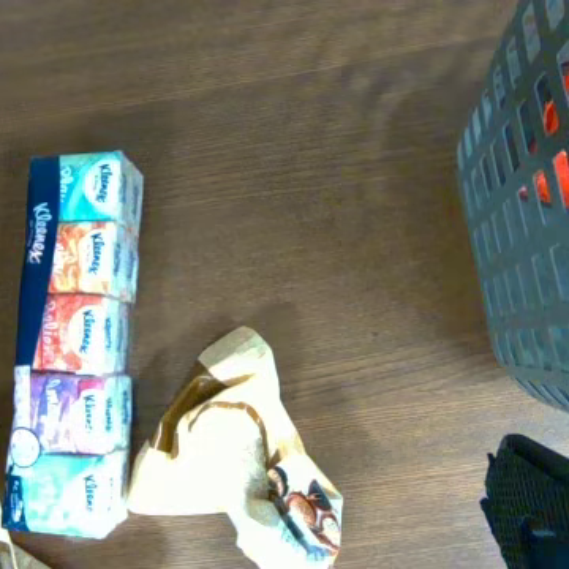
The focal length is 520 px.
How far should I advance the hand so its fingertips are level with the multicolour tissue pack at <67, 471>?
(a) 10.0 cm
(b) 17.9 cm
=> b
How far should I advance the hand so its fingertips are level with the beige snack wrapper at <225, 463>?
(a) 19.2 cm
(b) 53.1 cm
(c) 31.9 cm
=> a
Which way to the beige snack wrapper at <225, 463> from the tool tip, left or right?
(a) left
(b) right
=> a
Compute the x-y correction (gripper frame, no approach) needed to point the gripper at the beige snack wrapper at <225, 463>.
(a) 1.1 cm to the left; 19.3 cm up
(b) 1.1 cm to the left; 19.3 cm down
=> b
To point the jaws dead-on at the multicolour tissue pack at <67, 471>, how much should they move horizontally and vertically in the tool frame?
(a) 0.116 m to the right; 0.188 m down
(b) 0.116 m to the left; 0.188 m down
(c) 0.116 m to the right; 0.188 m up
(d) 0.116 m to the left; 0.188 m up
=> b
